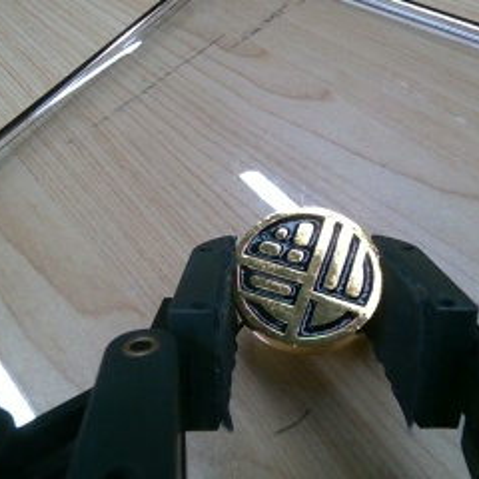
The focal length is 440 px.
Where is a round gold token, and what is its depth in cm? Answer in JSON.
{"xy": [308, 284], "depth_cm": 7.6}
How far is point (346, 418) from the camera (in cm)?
10.4
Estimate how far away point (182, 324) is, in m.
0.070
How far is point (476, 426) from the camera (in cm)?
6.7
